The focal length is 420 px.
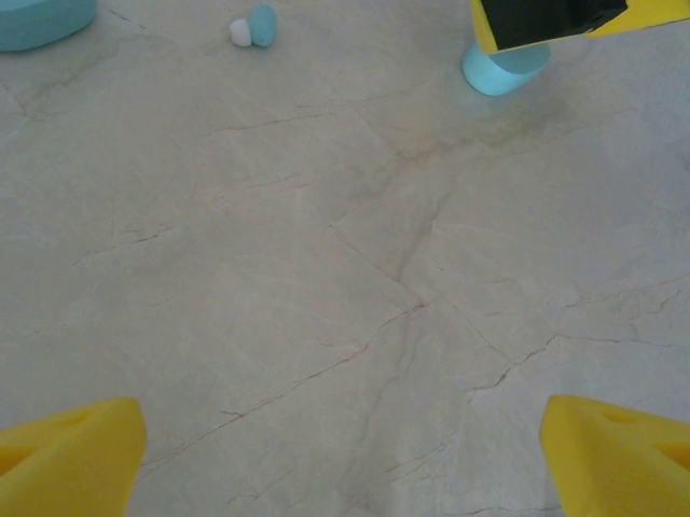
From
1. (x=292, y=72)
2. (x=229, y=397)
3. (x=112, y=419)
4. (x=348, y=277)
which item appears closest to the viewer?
(x=112, y=419)

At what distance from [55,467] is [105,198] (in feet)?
0.424

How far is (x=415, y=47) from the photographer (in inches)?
10.41

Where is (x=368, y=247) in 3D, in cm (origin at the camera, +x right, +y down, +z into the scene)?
(1.4, -0.6, 20.6)

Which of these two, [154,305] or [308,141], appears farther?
[308,141]

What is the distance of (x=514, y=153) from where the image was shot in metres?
0.263

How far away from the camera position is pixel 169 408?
0.508ft

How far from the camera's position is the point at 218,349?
0.167 metres

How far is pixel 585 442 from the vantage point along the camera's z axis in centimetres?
7.8

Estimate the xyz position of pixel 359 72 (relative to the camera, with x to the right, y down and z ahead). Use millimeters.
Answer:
(12, -107, 241)

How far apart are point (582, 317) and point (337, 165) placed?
0.162 m

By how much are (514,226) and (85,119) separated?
0.731 ft

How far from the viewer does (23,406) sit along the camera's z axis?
14.0 centimetres

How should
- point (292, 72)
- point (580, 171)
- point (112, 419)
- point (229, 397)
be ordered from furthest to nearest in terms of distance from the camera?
point (580, 171), point (292, 72), point (229, 397), point (112, 419)

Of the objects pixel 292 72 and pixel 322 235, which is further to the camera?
pixel 292 72

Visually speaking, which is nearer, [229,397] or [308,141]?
[229,397]

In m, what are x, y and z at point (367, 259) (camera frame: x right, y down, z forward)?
(0.013, 0.000, 0.203)

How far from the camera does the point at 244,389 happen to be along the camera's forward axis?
0.544ft

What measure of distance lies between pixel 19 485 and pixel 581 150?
1.079 ft

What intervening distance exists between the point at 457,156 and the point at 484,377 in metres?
0.124

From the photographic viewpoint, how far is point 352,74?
0.784 ft

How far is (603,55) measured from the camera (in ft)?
1.109

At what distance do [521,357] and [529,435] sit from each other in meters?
0.037
